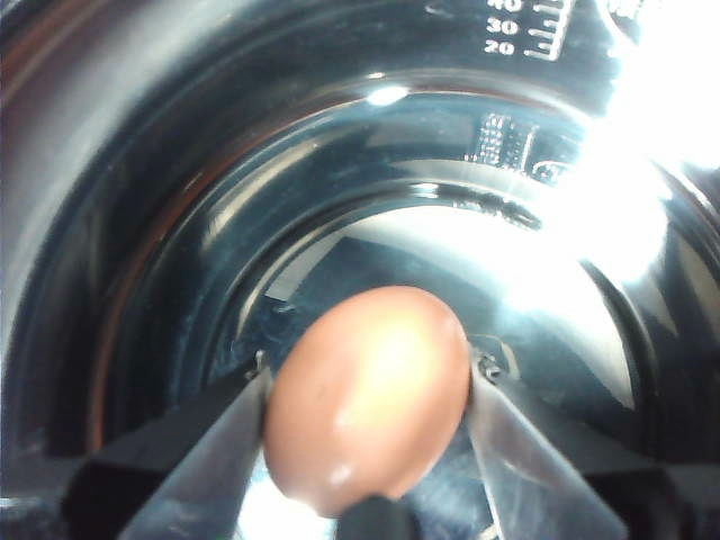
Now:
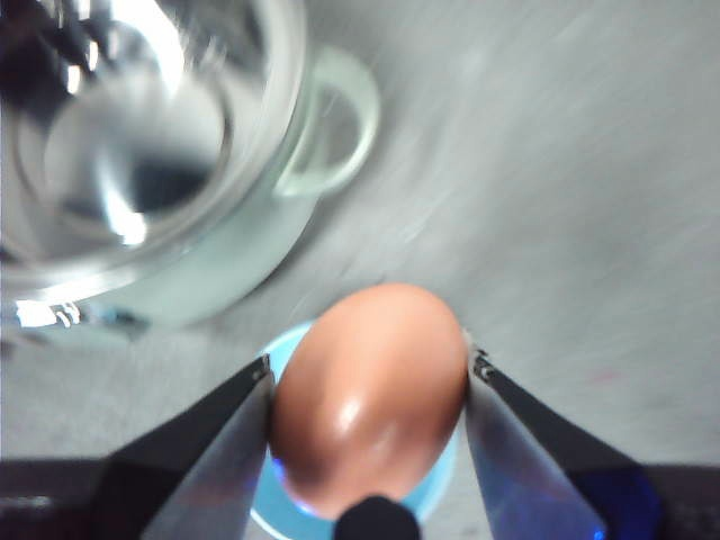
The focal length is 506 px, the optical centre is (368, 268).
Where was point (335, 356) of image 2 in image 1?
moved
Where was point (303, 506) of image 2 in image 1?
moved
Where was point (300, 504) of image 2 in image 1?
moved
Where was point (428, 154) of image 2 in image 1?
out of view
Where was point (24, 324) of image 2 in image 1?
out of view
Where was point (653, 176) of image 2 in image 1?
out of view
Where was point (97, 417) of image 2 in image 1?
out of view
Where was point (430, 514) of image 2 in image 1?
out of view
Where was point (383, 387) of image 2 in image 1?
moved
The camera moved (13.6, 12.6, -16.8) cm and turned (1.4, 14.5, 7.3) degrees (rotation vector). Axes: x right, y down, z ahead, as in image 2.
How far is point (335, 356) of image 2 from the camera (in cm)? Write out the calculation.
Same point in image 1: it moved, so can't triangulate
Estimated depth ≈ 11.2 cm
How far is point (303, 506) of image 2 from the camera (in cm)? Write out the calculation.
Same point in image 1: it moved, so can't triangulate
Estimated depth ≈ 11.2 cm
